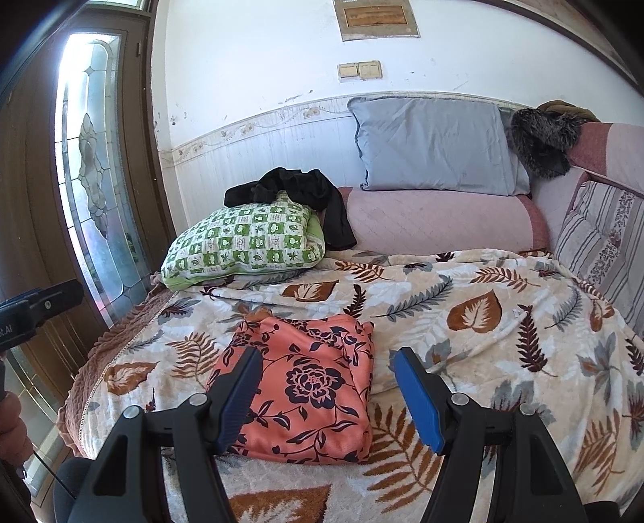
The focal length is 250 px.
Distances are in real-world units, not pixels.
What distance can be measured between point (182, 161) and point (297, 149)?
655 mm

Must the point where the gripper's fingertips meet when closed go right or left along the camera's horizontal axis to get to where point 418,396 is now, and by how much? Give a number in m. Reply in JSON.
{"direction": "right", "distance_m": 0.035}

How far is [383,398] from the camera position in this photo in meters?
0.321

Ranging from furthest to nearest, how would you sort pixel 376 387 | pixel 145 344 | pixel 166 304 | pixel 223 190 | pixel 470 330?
pixel 223 190 > pixel 166 304 > pixel 145 344 > pixel 470 330 > pixel 376 387

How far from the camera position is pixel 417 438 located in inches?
9.99

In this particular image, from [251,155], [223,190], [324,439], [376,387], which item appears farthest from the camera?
[223,190]

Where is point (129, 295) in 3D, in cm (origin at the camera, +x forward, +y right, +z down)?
(87.9, -91.1, 5.3)

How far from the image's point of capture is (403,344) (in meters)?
0.421

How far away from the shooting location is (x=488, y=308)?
0.464m

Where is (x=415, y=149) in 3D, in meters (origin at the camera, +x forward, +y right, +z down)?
(0.712, 0.300, -0.454)

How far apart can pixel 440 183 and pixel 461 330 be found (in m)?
0.538

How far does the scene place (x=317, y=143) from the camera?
0.891 m

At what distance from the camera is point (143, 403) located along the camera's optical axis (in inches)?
12.22

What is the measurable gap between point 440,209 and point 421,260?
178 mm

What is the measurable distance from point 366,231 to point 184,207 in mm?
1046

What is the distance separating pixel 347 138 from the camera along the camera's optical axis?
856 millimetres

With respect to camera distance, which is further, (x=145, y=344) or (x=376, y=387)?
(x=145, y=344)

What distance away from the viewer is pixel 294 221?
663mm

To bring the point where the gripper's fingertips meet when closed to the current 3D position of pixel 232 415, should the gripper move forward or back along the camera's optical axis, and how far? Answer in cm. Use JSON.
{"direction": "back", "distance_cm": 5.2}

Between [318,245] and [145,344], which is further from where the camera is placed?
[318,245]

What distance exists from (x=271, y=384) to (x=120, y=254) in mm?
1029

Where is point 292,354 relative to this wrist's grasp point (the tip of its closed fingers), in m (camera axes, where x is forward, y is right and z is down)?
(0.228, -0.053, 0.069)

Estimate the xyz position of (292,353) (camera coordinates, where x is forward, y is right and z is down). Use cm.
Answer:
(36.5, -5.2, 10.6)

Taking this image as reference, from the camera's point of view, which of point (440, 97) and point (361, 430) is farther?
point (440, 97)

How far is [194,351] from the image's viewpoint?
0.439 meters

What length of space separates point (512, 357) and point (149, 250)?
1.403 meters

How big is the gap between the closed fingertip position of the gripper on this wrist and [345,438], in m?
0.160
